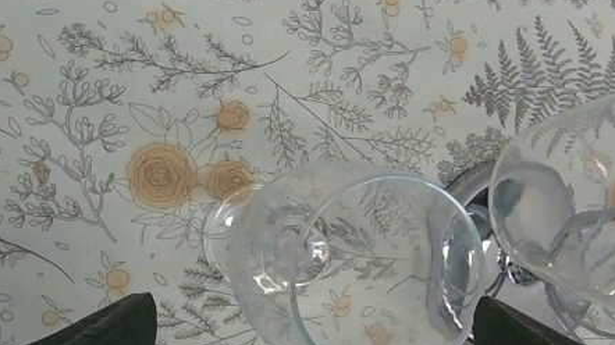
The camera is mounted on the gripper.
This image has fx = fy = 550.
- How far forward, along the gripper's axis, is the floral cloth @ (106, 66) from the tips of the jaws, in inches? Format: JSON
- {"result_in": 7.6}
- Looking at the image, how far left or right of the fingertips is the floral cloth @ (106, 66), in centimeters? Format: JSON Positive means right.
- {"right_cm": -12.1}
